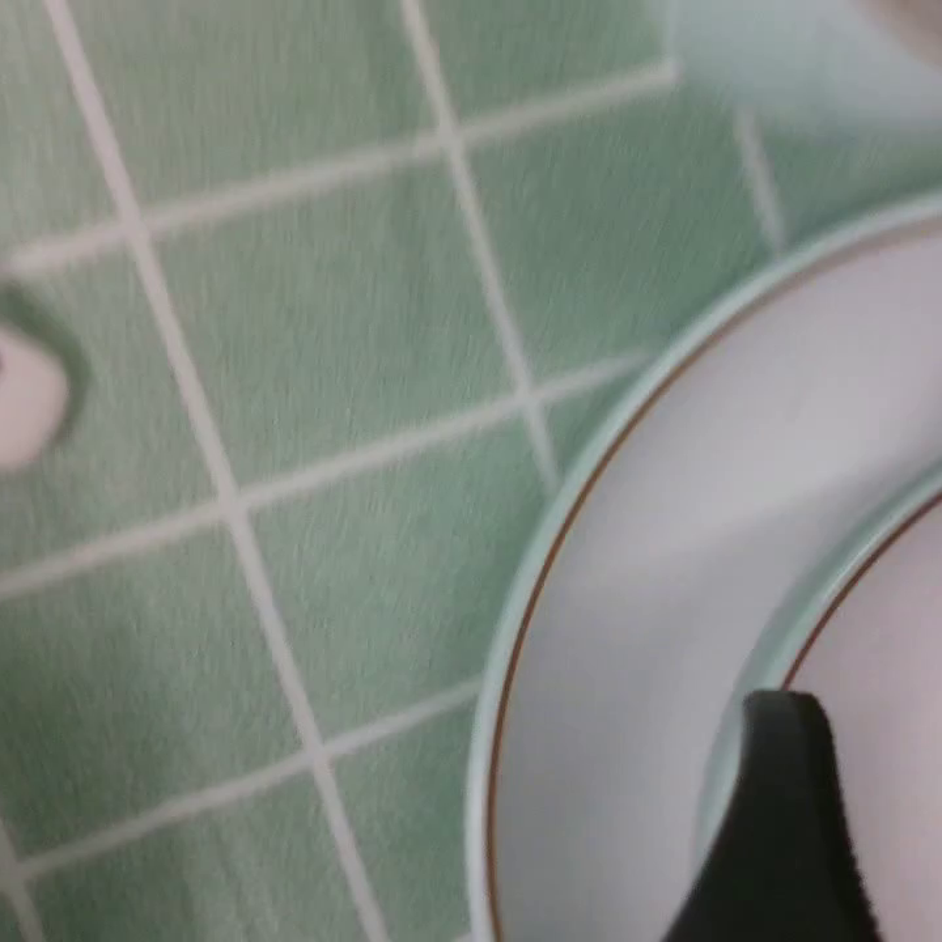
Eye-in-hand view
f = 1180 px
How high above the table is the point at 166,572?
0 millimetres
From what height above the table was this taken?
166 millimetres
